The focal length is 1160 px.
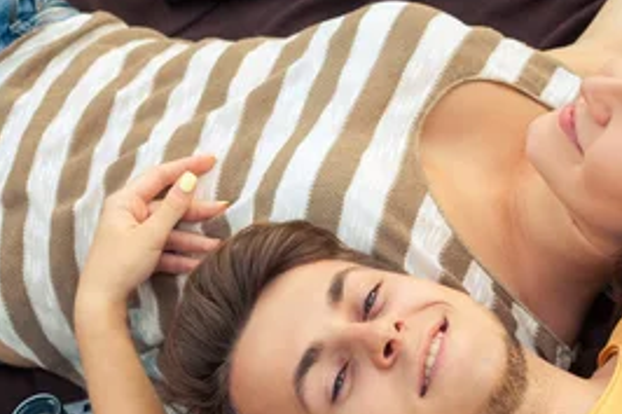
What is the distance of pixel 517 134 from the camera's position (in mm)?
2579

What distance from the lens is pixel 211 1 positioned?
3575mm

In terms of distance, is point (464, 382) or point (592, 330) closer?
point (464, 382)

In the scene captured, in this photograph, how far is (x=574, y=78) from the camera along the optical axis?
258 cm

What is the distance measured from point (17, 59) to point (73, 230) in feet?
1.77

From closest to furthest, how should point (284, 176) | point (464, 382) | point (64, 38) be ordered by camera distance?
point (464, 382)
point (284, 176)
point (64, 38)

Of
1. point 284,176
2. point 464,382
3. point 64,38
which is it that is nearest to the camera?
point 464,382

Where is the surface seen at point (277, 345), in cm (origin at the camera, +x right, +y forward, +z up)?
(-6, 210, -25)

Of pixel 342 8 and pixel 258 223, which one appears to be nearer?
pixel 258 223

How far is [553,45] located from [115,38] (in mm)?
1168

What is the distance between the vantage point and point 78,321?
8.06 feet

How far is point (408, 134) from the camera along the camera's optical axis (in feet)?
7.97

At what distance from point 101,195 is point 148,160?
0.42ft

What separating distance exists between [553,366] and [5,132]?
1368 millimetres

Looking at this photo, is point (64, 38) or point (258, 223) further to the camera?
point (64, 38)

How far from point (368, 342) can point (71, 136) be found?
1.02m

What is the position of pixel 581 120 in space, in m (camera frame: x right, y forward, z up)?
(0.54, 2.30, 0.17)

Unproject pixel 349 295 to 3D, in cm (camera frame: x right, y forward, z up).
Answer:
(7, 210, -16)

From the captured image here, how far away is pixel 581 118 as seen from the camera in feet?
7.54

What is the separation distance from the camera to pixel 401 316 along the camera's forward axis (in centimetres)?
205

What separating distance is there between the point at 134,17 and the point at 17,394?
1.18 meters

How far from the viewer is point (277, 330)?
6.93 feet

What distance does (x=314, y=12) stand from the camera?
135 inches
